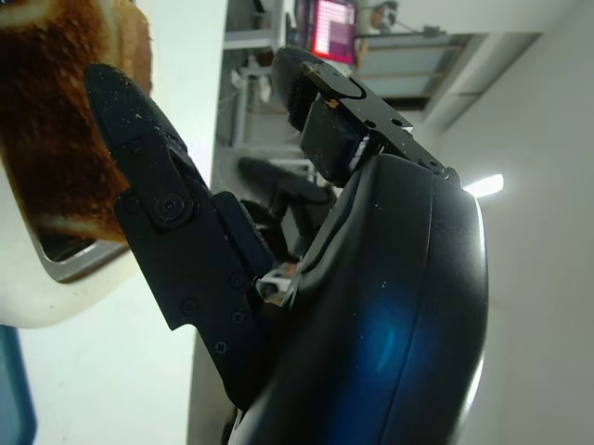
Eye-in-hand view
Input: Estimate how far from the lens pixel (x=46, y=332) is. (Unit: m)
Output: 0.272m
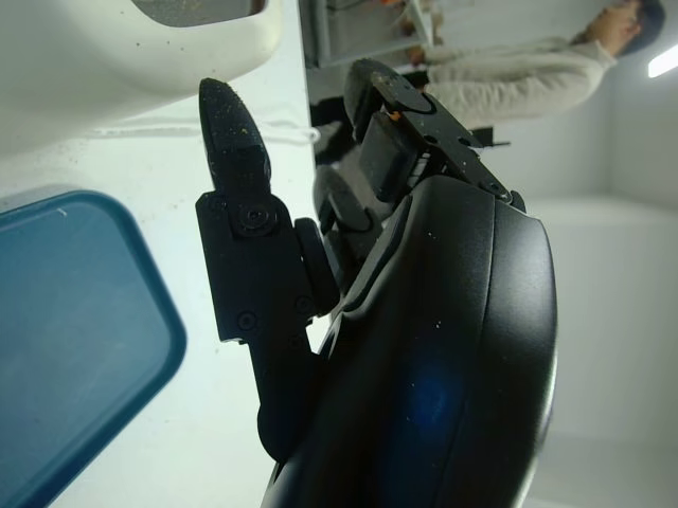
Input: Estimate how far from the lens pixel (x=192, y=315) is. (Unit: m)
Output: 0.311m
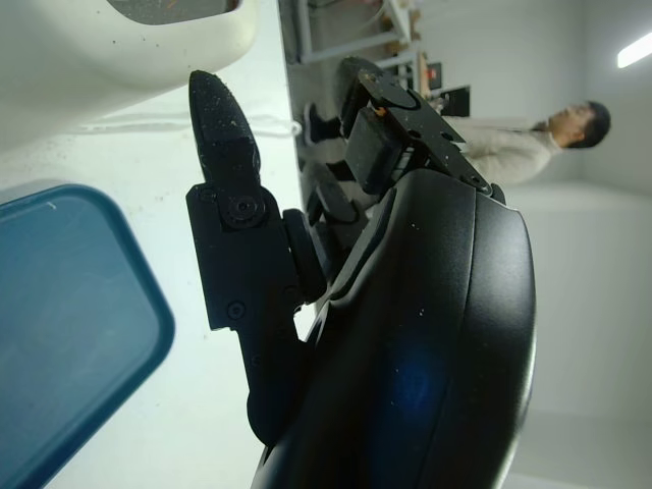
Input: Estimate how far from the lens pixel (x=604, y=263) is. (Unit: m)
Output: 2.862m
